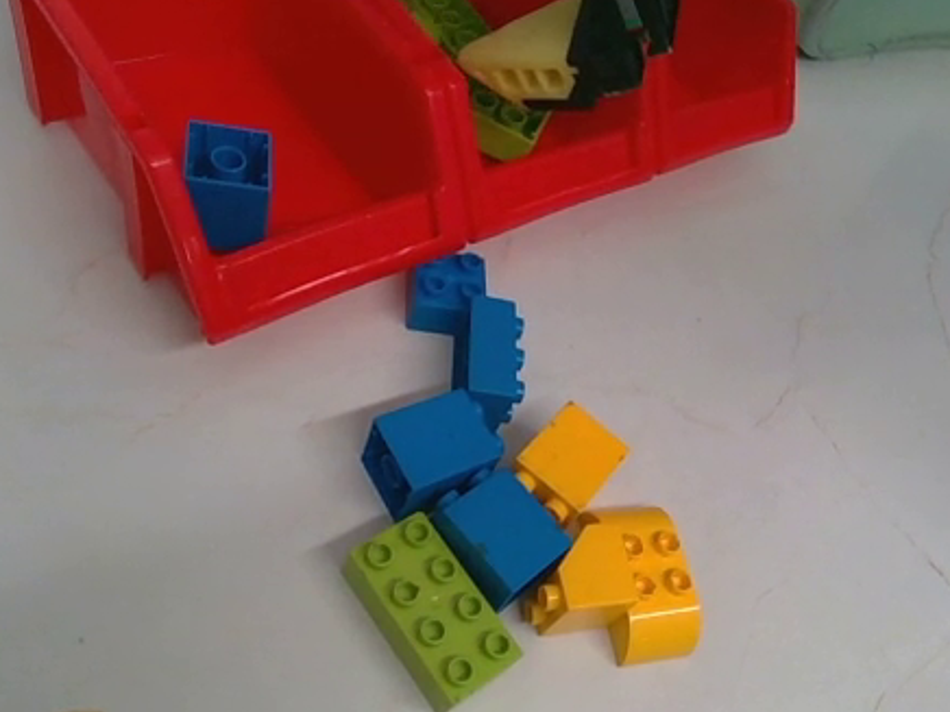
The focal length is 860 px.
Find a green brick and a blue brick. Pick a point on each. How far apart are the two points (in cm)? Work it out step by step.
Green brick: at (404, 573), depth ~ 29.4 cm
Blue brick: at (430, 447), depth ~ 30.9 cm
Gap across the image ~ 4.4 cm
Depth gap = 30.9 - 29.4 = 1.5 cm
Distance = sqrt(gap across the image**2 + depth gap**2) = sqrt(4.4**2 + 1.5**2) = 4.6 cm
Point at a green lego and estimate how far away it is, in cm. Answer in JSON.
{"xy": [506, 127], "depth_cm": 41.8}
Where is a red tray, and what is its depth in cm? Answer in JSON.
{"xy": [157, 22], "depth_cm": 38.3}
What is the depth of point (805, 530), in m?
0.388
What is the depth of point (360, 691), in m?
0.290
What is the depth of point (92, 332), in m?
0.321
